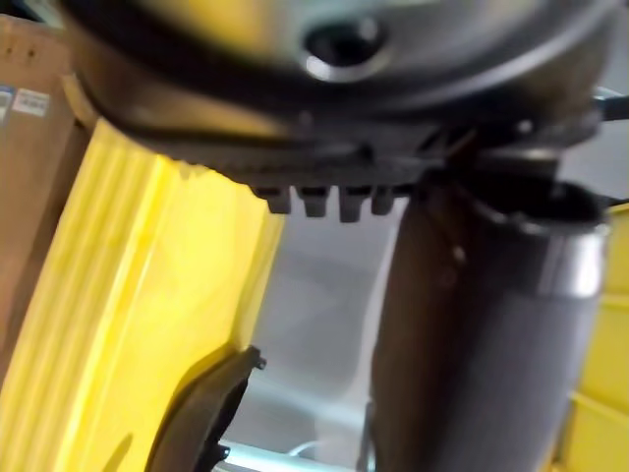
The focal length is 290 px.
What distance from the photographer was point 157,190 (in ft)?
0.597

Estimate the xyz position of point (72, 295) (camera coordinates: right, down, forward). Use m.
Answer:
(-0.149, 0.025, 0.171)

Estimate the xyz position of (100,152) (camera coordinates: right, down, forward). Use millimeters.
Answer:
(-134, -59, 173)

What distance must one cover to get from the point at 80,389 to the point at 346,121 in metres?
0.220

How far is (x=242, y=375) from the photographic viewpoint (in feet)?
1.201

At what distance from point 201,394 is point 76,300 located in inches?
7.24

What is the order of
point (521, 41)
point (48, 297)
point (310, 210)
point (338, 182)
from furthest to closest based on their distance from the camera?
1. point (48, 297)
2. point (310, 210)
3. point (338, 182)
4. point (521, 41)

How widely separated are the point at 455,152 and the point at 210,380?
34.9 centimetres

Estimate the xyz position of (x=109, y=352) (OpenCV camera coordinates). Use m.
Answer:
(-0.130, 0.060, 0.175)

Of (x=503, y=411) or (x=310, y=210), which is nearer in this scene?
(x=503, y=411)

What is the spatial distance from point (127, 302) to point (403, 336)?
17.9 centimetres

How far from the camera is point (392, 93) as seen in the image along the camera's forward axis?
0.138 feet

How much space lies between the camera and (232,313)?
43.8 centimetres

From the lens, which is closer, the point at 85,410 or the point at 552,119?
the point at 552,119

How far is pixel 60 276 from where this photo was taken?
172mm

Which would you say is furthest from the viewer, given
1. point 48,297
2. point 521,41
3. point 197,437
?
point 197,437

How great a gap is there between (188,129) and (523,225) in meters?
0.055

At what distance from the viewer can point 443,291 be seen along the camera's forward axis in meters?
0.054

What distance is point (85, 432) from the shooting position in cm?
17.3

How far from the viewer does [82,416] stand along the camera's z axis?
17.4cm

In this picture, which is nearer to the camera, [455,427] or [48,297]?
[455,427]

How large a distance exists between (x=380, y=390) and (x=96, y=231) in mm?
185

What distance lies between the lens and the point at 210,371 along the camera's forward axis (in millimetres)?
381
